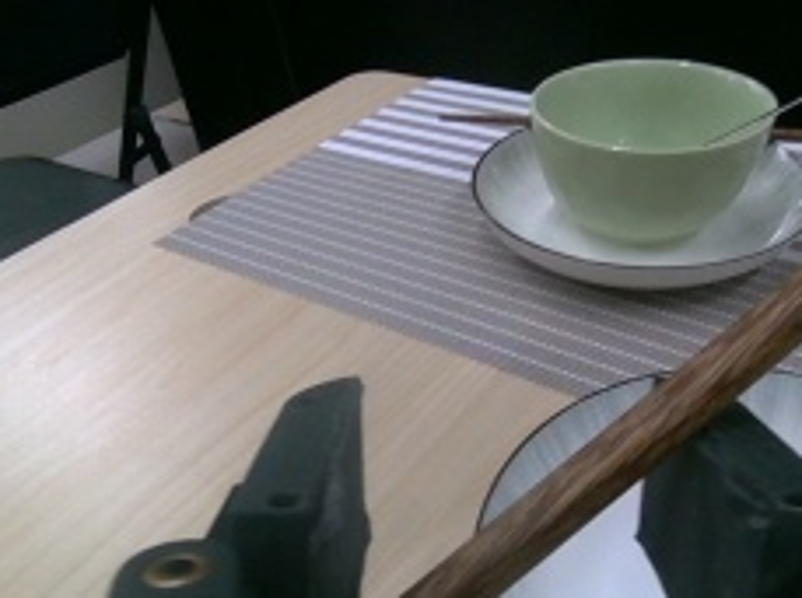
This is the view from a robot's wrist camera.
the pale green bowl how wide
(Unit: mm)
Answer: 103 mm.
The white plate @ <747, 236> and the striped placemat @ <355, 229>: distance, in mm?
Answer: 217 mm.
